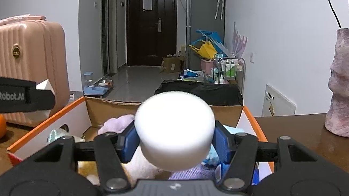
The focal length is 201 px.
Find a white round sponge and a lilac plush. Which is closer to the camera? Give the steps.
White round sponge: pixel (175, 130), depth ≈ 11.8 cm
Lilac plush: pixel (116, 123), depth ≈ 26.8 cm
Comparison: 11.8 < 26.8
Closer: white round sponge
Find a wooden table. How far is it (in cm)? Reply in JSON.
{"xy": [297, 128], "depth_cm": 39.6}
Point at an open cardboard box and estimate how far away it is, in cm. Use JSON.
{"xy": [73, 115], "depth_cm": 34.5}
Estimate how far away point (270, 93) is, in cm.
124.4
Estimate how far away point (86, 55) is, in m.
2.736
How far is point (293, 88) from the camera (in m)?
0.975
